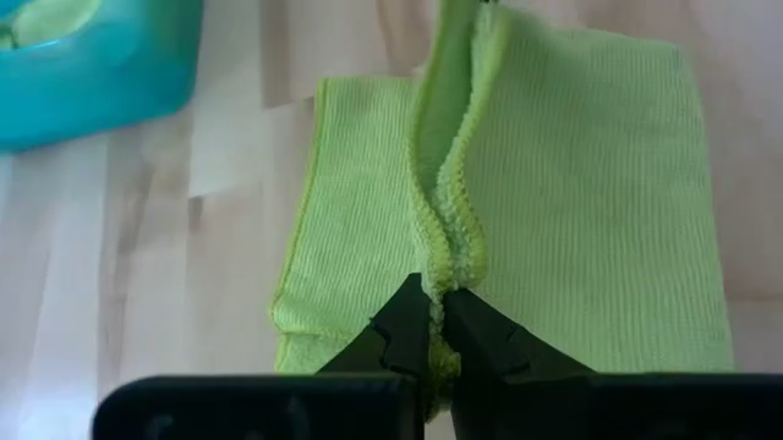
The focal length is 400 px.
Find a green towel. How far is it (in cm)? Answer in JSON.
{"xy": [509, 177], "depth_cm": 16.0}
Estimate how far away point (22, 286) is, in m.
0.21
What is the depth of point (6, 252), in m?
0.23
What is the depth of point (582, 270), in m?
0.15
